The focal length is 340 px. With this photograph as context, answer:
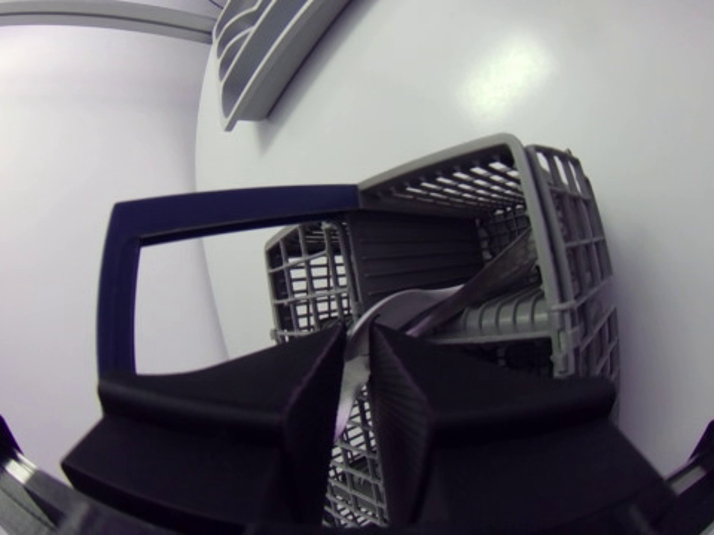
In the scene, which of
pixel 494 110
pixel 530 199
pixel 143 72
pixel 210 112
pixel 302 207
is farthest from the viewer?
pixel 143 72

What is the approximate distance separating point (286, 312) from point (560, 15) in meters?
0.260

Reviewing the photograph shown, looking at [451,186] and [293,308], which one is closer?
[451,186]

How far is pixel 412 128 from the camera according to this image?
248mm

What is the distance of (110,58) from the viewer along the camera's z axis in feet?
2.187

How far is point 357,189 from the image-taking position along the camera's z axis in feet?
0.411

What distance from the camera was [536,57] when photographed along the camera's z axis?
0.166 m

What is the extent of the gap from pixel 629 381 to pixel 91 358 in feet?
2.285

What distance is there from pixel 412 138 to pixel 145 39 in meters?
1.134

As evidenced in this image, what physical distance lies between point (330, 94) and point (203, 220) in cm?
28.8

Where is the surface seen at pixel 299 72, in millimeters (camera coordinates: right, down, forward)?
(-71, -238, 359)

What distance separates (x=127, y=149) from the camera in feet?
2.081

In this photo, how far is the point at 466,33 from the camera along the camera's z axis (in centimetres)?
20.0

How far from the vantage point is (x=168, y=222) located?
0.079 m

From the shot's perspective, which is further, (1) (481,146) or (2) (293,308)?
(2) (293,308)

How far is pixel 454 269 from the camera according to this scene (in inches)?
6.96

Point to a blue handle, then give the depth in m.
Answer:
(118, 283), 0.069 m

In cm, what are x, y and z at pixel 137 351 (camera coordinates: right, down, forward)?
(-39.3, 15.9, 50.2)
